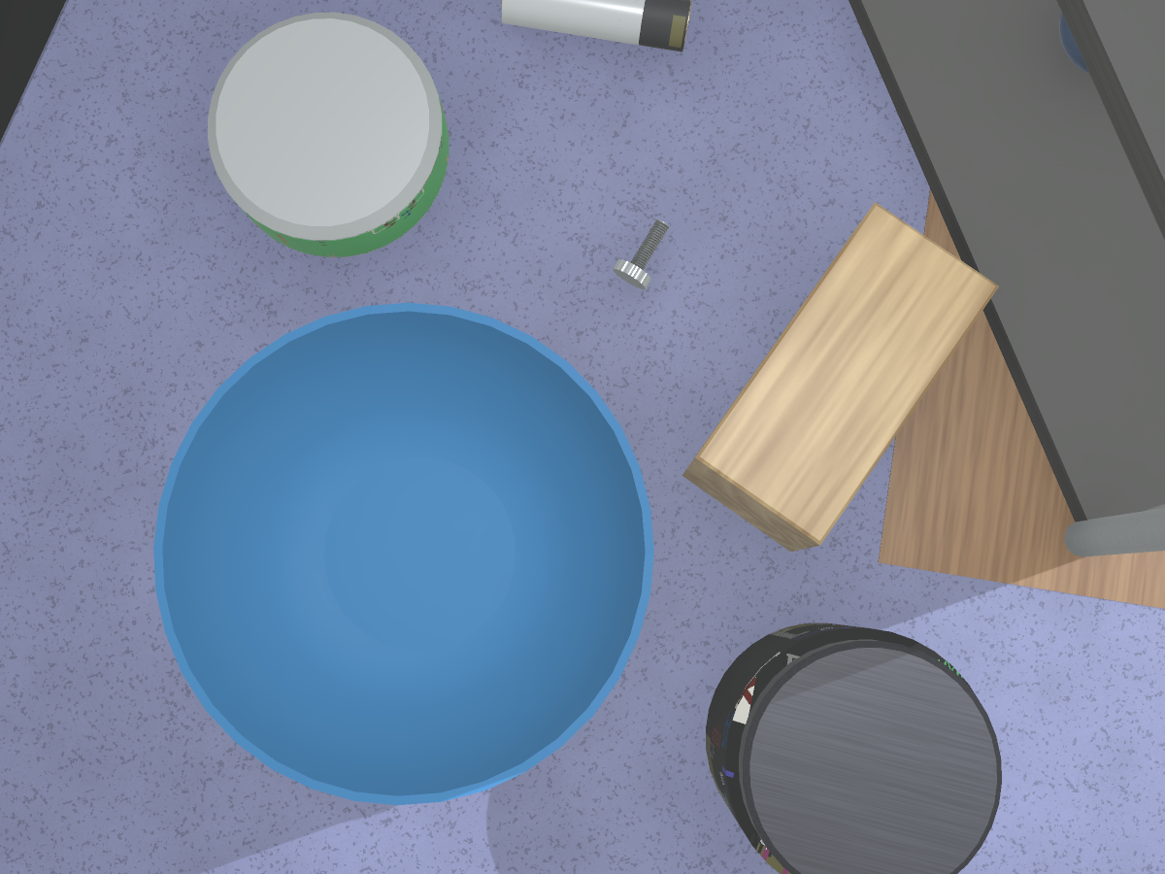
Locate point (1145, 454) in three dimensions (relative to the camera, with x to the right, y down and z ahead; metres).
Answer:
(0.204, 0.007, 0.531)

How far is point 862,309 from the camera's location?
18.77 inches

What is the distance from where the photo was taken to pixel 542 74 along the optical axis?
1.846ft

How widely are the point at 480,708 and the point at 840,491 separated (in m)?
0.151

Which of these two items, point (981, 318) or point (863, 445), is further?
point (981, 318)

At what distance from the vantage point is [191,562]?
507mm

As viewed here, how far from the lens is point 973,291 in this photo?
477 mm

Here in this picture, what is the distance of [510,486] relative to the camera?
54.1cm

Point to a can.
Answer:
(329, 134)

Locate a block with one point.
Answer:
(841, 381)

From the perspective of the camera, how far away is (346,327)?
50.6 cm

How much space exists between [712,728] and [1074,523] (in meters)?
0.156

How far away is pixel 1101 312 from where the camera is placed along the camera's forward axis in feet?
1.760

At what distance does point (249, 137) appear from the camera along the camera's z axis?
525 millimetres

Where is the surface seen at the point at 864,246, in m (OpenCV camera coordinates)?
(0.092, -0.062, 0.479)

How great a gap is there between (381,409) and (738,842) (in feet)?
0.671

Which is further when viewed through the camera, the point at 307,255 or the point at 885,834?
the point at 307,255

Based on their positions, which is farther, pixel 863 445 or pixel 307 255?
pixel 307 255

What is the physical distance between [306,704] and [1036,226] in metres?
0.317
